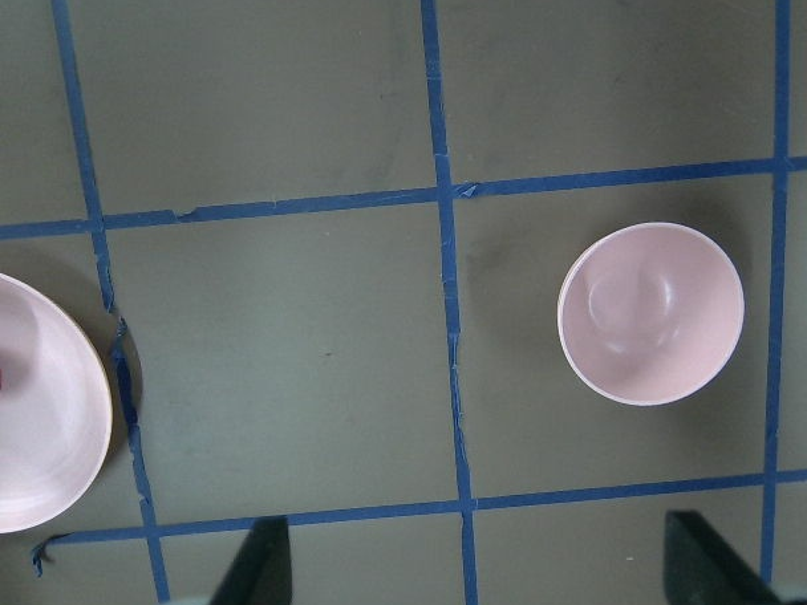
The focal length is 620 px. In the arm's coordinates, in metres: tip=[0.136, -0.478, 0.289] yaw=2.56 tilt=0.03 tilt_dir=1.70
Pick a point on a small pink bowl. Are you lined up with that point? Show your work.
Small pink bowl: at (651, 304)
Going straight down, the gripper lands at: (438, 336)
Offset right in the picture: about 0.150 m
Offset up in the picture: about 0.022 m
Picture right, in the arm's axes = (cos(yaw), sin(yaw)) = (cos(2.56), sin(2.56)) = (-0.836, 0.549)
Picture up, in the arm's axes = (-sin(yaw), cos(yaw)) = (-0.549, -0.836)
Move = offset right * picture right + offset up * picture up = 0.150 * (-0.836, 0.549) + 0.022 * (-0.549, -0.836) = (-0.137, 0.064) m
Goal = tip + move = (0.136, -0.478) + (-0.137, 0.064) = (-0.001, -0.414) m
Distance to move = sqrt((-0.137)^2 + 0.064^2) = 0.151 m
Lined up (within 0.02 m)? 0.151 >= 0.02, so no
